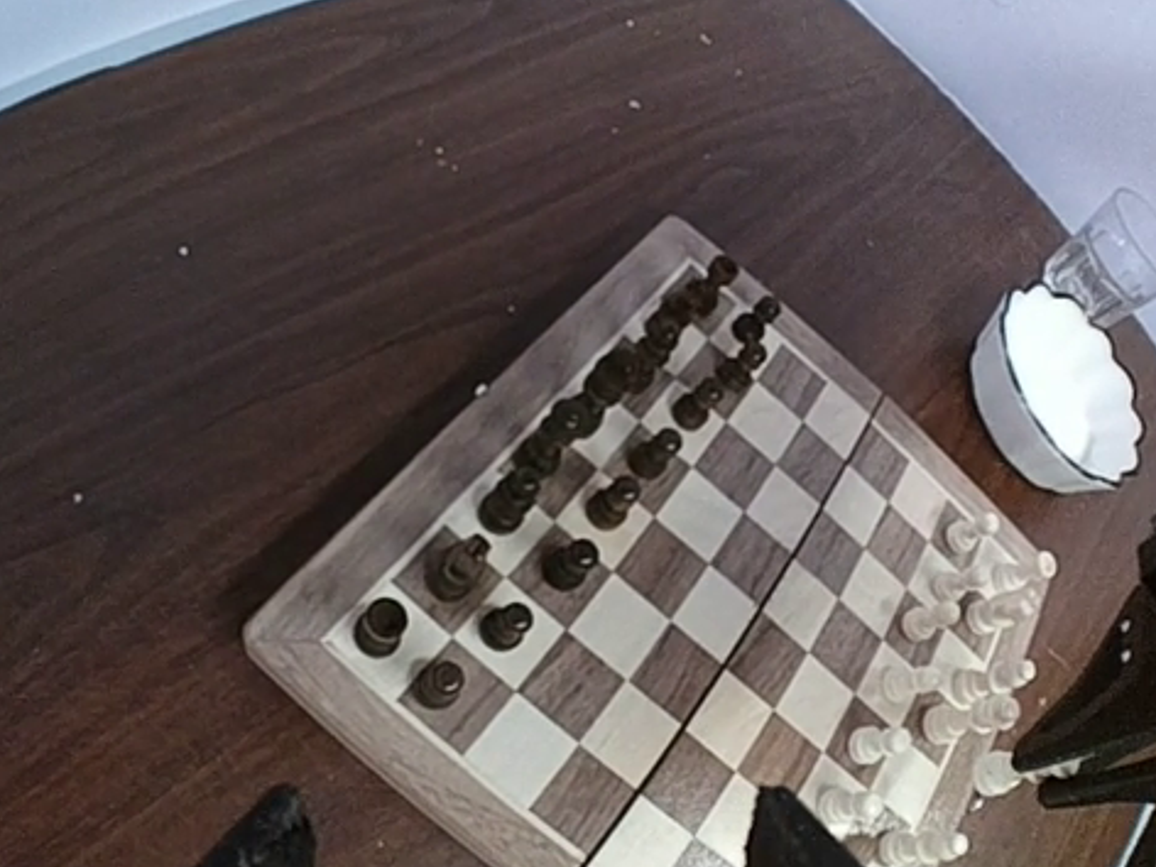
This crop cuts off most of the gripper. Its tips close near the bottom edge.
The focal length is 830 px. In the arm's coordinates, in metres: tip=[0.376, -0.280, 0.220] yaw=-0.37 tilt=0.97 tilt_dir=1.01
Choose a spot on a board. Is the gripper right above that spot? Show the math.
Board: pixel (596, 760)
Spot straight below the gripper: (377, 825)
Gap right in the image ≈ 0.076 m
Gap up in the image ≈ 0.026 m
Image right, in the arm's axes = (cos(yaw), sin(yaw)) = (cos(-0.37), sin(-0.37)) = (0.932, -0.362)
Image up, in the arm's axes = (-sin(yaw), cos(yaw)) = (0.362, 0.932)
Move = gap right * image right + gap up * image up = 0.076 * (0.932, -0.362) + 0.026 * (0.362, 0.932) = (0.080, -0.003) m
Target = tip + move = (0.376, -0.280) + (0.080, -0.003) = (0.456, -0.283) m
Length of the move = sqrt(0.080^2 + (-0.003)^2) = 0.080 m
Lined up (within 0.02 m)? 0.080 >= 0.02, so no
